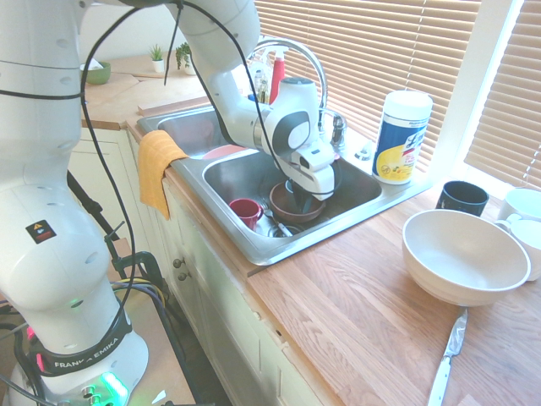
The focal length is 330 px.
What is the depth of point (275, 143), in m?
0.628
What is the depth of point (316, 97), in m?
0.686
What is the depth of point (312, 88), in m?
0.669
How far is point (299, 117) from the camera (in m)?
0.642
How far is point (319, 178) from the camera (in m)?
0.727
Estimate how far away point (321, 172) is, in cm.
73.0
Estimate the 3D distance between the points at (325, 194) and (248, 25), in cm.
40.6
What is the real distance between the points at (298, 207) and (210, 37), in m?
0.527
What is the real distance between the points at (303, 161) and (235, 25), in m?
0.342
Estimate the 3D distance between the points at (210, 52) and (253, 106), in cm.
20.8
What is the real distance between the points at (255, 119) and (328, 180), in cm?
21.4
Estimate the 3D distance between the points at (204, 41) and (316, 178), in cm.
37.0
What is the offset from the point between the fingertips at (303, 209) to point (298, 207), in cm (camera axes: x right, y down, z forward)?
-1.4, -0.5, -0.5
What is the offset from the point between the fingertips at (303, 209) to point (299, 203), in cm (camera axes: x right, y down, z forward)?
-1.2, -1.6, -1.2
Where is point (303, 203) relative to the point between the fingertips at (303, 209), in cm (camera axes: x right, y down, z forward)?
-0.4, -1.6, -4.2
